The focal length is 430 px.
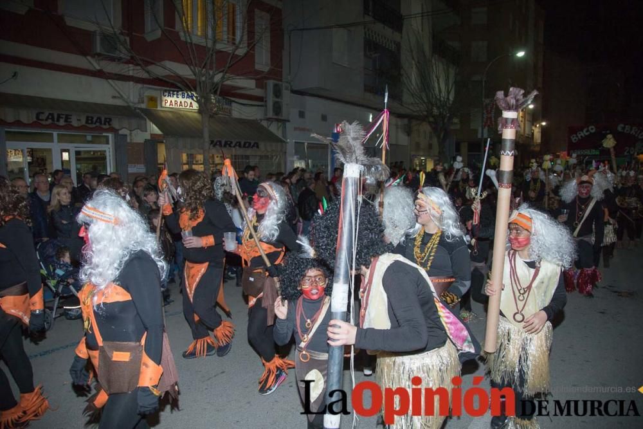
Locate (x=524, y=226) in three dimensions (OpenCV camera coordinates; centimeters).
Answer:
(159, 10, 333)

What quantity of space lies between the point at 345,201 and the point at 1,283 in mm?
3072

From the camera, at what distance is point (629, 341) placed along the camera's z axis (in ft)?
17.8

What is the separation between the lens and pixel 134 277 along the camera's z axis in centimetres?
255

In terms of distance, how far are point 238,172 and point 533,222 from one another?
14072 millimetres

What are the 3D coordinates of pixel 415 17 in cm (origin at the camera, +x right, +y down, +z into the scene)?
(589, -1230, 2667)

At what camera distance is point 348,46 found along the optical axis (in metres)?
20.3

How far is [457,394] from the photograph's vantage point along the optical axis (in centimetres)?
282

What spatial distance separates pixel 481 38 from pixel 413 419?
142 feet

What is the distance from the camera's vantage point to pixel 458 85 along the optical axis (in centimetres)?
2753

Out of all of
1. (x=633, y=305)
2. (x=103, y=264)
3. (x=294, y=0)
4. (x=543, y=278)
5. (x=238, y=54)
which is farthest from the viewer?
(x=294, y=0)

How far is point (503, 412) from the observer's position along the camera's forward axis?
3.38m

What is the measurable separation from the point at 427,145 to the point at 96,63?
2384 centimetres

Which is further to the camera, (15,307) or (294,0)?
(294,0)

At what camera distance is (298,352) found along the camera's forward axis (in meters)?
2.95

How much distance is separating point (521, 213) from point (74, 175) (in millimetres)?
12529

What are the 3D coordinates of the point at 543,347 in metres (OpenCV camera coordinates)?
(1.69, 1.01, 3.24)

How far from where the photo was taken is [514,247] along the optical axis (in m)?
3.40

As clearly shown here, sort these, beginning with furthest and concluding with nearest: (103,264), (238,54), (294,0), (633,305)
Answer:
(294,0) → (238,54) → (633,305) → (103,264)

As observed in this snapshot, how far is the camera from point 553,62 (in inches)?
2377

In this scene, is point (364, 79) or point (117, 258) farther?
point (364, 79)

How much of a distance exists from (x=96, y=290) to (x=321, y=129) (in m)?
18.8

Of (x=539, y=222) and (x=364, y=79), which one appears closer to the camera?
(x=539, y=222)
